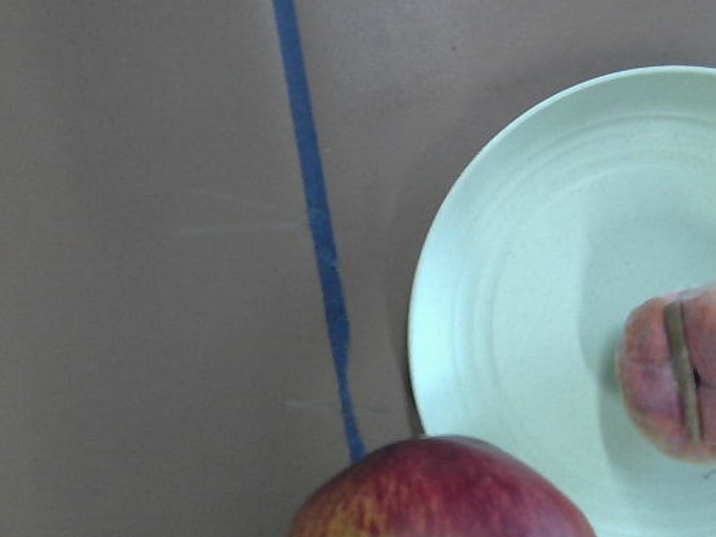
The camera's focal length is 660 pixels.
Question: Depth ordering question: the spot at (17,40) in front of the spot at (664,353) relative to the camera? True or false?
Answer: false

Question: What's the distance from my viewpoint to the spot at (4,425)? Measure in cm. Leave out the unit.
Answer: 31.6

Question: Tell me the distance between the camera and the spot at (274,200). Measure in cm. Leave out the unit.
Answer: 31.1

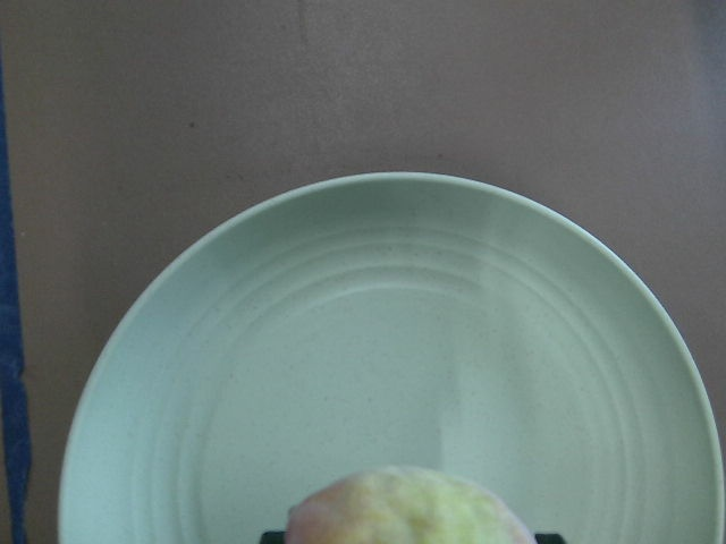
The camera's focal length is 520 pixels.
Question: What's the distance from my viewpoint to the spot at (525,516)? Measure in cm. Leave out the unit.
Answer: 20.4

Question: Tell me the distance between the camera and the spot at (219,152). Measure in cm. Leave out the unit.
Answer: 20.9

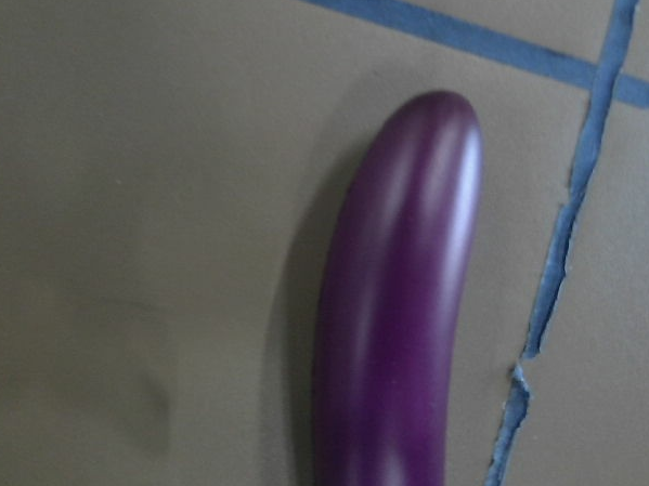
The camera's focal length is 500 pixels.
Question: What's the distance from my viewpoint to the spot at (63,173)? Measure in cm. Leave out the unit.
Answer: 15.8

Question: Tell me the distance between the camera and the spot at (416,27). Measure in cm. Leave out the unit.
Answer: 17.1

